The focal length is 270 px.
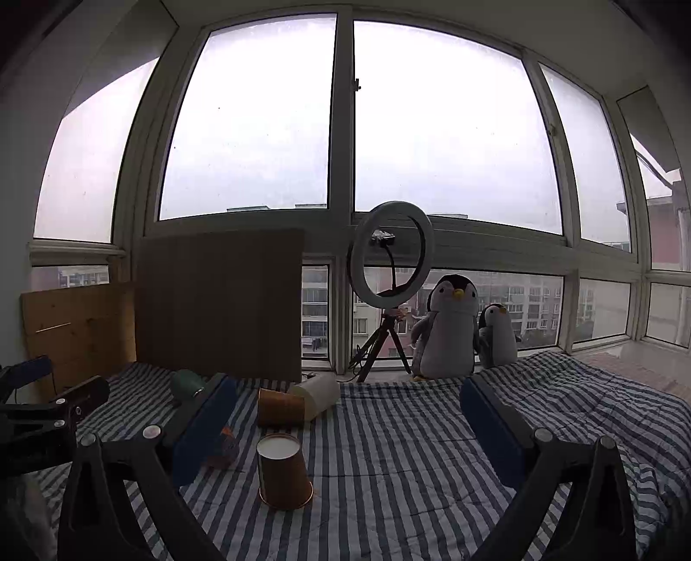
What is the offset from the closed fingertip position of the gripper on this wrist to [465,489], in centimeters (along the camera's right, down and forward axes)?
(16.2, 22.4, 13.8)

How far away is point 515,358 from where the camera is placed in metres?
0.681

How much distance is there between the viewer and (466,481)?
0.922 feet

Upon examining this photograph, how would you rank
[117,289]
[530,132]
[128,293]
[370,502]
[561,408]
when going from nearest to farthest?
1. [370,502]
2. [561,408]
3. [117,289]
4. [128,293]
5. [530,132]

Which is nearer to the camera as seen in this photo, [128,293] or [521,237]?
[128,293]

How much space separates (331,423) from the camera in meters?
0.465

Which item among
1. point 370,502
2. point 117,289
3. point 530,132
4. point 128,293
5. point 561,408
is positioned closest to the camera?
point 370,502

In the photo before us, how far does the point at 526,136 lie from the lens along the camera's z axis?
73.8 cm

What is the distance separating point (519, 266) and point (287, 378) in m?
0.791

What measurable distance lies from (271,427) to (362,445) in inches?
6.60

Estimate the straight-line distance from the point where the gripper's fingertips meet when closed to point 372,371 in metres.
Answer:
0.661

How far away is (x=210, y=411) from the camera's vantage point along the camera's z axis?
84 mm

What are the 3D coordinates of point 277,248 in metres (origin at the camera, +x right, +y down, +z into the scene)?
(-0.179, -0.129, 0.669)

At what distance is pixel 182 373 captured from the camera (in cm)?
47.8

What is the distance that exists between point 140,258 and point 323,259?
1.966 feet

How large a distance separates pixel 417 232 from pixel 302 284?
35.8cm

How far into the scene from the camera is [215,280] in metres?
0.657

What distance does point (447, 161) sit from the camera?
748 mm

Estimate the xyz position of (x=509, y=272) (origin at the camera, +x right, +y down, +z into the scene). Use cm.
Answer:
(54.8, -8.5, 77.1)

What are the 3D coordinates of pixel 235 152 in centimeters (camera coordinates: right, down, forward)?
(-35.2, -46.3, 69.6)

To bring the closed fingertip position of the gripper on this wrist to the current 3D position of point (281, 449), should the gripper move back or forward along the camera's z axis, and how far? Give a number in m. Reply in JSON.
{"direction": "forward", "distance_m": 0.135}

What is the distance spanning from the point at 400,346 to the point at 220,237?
1.912 feet

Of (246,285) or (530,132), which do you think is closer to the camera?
(246,285)

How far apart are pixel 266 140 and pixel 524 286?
99.7 centimetres

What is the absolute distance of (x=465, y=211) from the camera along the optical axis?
2.533ft

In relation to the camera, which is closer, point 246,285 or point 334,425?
point 334,425

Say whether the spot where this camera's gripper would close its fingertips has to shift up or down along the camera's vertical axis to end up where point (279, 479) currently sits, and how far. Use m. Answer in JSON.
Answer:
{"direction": "down", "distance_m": 0.169}
